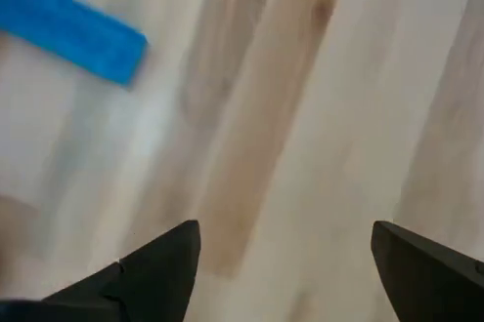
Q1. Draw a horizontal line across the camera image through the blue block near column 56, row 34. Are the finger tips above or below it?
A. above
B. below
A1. B

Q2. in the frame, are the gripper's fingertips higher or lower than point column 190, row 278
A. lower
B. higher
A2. B

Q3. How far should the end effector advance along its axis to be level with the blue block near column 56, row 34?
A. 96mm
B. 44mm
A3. A

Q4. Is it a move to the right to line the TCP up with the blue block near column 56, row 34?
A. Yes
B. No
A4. B

